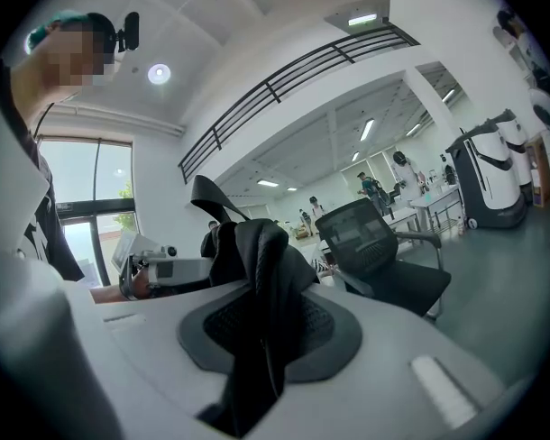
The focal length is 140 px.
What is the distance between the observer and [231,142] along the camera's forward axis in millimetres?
2388

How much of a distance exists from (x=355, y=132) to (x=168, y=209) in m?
5.771

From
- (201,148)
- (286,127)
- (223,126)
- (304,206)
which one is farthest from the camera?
(304,206)

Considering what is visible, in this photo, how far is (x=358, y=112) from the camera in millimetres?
2388

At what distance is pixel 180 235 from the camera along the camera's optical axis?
10.142 feet

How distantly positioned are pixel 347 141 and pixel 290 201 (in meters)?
3.687

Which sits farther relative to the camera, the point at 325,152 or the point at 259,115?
the point at 325,152

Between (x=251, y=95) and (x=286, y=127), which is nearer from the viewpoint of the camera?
(x=286, y=127)

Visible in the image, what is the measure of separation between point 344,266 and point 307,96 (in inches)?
95.63

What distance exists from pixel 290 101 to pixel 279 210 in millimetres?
5397

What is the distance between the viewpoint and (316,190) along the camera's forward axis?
21.803 ft

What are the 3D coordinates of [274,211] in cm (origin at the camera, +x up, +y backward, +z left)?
(42.5, -675.3, 2.4)

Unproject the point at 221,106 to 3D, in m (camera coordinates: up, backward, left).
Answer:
(2.815, -2.654, 1.341)

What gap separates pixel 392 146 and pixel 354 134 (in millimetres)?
3860

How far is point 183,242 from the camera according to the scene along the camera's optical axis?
3.099 meters

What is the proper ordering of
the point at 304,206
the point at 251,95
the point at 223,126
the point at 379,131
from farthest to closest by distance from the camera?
the point at 304,206 → the point at 379,131 → the point at 223,126 → the point at 251,95

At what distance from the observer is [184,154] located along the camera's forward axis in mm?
3493

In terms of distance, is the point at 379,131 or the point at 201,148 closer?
the point at 201,148

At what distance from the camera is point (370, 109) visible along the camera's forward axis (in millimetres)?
2340

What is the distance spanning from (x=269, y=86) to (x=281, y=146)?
1.339m

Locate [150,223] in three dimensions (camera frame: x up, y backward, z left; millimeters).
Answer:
(-110, -2528, 2906)

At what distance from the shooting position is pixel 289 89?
1.901 meters

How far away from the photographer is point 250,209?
615.1cm
